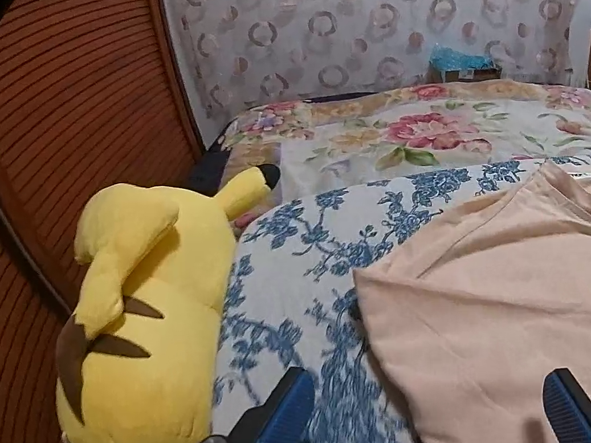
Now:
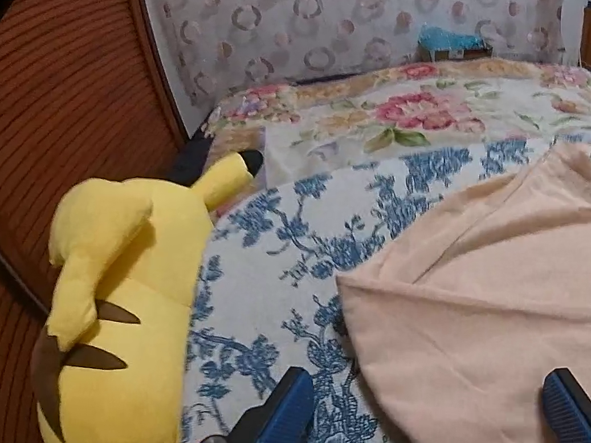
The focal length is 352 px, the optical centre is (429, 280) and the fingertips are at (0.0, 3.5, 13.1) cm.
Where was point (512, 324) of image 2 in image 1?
[497, 312]
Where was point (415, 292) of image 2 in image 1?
[418, 285]
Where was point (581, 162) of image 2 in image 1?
[564, 180]
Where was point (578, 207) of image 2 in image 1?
[558, 219]
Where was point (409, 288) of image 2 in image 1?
[413, 282]
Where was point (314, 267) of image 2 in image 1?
[333, 265]
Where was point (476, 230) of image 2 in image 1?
[470, 238]
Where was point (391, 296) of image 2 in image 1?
[398, 287]
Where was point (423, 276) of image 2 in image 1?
[425, 273]
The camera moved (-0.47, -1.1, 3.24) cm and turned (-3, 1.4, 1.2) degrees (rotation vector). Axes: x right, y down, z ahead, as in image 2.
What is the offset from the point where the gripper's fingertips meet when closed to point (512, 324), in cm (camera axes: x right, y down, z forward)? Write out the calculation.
Match in image 1: (497, 312)
Lens distortion: small
Corrected for the turn = (497, 312) rotated by (3, -1.4, -1.2) degrees = (488, 292)
Shift in y = 292 - 324 = -32 px
Pixels from centre = 292 - 280 = 12 px
Depth = (focal length × move down - pixels from centre × move ahead) / shift = (352 × (-1.1) - 12 × 3.24) / (-32) = (-387.2 - 38.88) / (-32) = -426.08 / (-32) = 13.3 cm
Right of the camera = (x - centre x) × depth / focal length = (512 - 429) × 13.3 / 352 = 3.1 cm
Down from the camera = (y - centre y) × depth / focal length = (324 - 280) × 13.3 / 352 = 1.7 cm
From the fingertips = (right, down, depth) - fingertips = (3.1, 1.7, 13.3) - (0.0, 3.5, 13.1) = (3.1, -1.8, 0.2) cm
Between the fingers? maybe
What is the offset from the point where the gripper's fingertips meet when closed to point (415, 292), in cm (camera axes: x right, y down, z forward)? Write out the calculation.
Match in image 1: (418, 285)
Lens distortion: small
Corrected for the turn = (418, 285) rotated by (3, -1.4, -1.2) degrees = (409, 267)
Shift in y = 267 - 292 = -25 px
Pixels from centre = 267 - 280 = -13 px
Depth = (focal length × move down - pixels from centre × move ahead) / shift = (352 × (-1.1) - (-13) × 3.24) / (-25) = (-387.2 - (-42.12)) / (-25) = -345.08 / (-25) = 13.8 cm
Right of the camera = (x - centre x) × depth / focal length = (415 - 429) × 13.8 / 352 = -0.5 cm
Down from the camera = (y - centre y) × depth / focal length = (292 - 280) × 13.8 / 352 = 0.5 cm
From the fingertips = (right, down, depth) - fingertips = (-0.5, 0.5, 13.8) - (0.0, 3.5, 13.1) = (-0.5, -3.0, 0.7) cm
Between the fingers? no
